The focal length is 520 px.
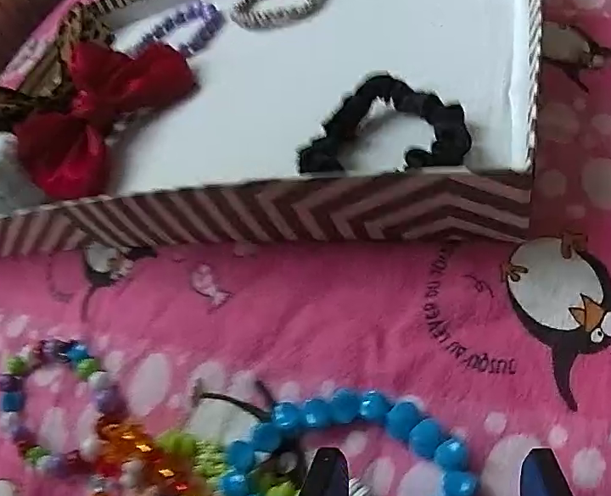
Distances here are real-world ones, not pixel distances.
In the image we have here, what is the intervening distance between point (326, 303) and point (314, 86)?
0.120 metres

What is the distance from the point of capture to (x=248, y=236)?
194 millimetres

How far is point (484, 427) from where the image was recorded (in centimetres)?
13.4

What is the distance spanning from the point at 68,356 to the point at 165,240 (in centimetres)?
6.3

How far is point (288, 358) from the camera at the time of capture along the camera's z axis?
0.170 metres

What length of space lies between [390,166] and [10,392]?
19.1 cm

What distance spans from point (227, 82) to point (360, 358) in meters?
0.180

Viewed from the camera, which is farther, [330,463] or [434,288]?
[434,288]

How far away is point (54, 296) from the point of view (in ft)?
0.764

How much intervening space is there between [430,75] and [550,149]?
0.070 m

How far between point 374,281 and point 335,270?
15 millimetres

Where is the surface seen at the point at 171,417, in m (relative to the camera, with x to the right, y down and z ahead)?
(-0.049, 0.057, 0.173)

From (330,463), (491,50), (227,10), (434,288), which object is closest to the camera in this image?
(330,463)

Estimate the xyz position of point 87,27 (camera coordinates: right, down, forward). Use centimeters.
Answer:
(-16.1, -15.9, 32.9)

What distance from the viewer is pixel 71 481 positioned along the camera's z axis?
0.571ft

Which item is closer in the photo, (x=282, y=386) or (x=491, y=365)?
(x=491, y=365)

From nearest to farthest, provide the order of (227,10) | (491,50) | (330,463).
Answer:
(330,463) < (491,50) < (227,10)

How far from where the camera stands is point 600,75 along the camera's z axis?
19.8 cm

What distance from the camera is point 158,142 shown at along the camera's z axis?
0.868 feet

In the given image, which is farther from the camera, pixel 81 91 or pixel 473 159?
pixel 81 91

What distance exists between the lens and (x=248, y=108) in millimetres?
253

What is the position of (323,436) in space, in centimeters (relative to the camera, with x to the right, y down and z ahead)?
(0.4, 5.6, 15.1)

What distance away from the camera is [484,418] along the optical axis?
13.6cm
